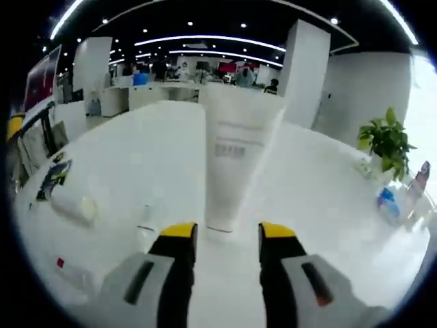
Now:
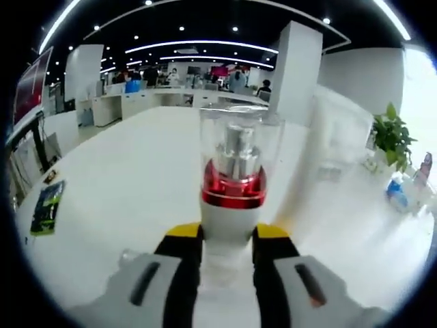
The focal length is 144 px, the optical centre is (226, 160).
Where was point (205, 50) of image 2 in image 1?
[214, 46]
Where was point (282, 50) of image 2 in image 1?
[289, 49]
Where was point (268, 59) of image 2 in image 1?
[277, 58]
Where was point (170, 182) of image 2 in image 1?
[157, 165]
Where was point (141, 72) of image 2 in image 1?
[150, 65]
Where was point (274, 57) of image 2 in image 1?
[282, 56]
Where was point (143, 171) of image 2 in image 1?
[138, 156]
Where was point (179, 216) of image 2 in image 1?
[158, 190]
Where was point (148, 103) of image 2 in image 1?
[155, 96]
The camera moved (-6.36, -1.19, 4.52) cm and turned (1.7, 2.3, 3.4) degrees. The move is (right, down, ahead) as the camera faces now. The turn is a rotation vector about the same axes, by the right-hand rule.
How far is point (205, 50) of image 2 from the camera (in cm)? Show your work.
In image 1: (214, 46)
Lens distortion: too large to triangulate
Depth ≈ 413.9 cm
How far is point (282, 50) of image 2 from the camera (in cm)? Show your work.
In image 1: (289, 49)
Lens distortion: too large to triangulate
Depth ≈ 199.3 cm
